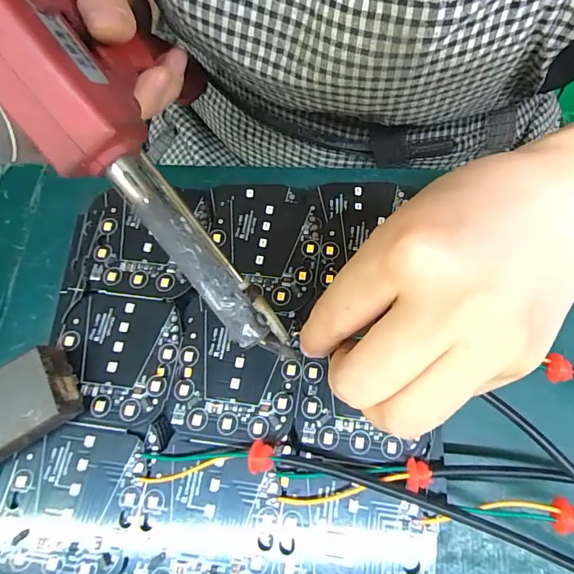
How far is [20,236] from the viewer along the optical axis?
239mm

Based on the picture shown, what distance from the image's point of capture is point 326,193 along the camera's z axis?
209 mm

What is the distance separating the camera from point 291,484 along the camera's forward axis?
0.587 feet

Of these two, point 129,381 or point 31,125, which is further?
point 129,381

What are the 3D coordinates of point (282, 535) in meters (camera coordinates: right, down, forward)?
(0.000, 0.091, 0.176)

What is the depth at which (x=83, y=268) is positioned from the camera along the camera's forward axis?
0.213 m

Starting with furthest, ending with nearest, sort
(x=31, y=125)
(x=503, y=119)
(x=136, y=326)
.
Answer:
(x=503, y=119) → (x=136, y=326) → (x=31, y=125)

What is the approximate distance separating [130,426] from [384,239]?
13.5 centimetres

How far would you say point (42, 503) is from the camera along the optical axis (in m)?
0.191

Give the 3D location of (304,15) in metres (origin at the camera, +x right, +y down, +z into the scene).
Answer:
(0.008, -0.114, 0.167)

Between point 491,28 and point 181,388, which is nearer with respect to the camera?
point 491,28

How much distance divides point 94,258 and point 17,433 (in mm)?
75

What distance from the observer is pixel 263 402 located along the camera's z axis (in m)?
0.187

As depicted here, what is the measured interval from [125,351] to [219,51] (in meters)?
0.142

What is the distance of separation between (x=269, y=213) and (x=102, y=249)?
3.13 inches

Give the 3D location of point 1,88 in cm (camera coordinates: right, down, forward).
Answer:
(-8.9, -6.4, 14.1)

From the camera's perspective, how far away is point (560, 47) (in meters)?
0.158

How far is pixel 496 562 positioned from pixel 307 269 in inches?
5.48

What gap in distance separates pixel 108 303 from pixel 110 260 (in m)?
0.021

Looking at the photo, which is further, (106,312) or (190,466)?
(106,312)

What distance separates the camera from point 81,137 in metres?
0.144

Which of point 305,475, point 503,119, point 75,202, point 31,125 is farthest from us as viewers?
point 503,119

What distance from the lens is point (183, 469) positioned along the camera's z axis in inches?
7.32
